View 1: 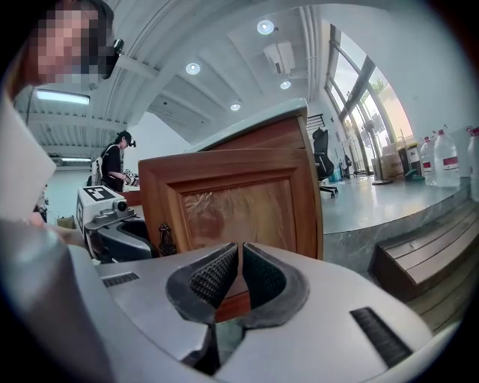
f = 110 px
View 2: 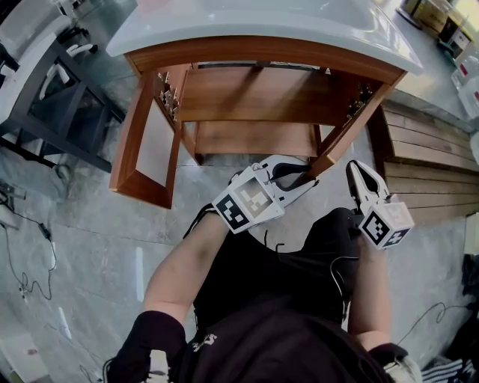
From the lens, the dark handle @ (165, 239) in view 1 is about 0.12 m away.
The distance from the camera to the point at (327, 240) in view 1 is 0.51 m.
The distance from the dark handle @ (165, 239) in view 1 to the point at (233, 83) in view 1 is 7.55 m.
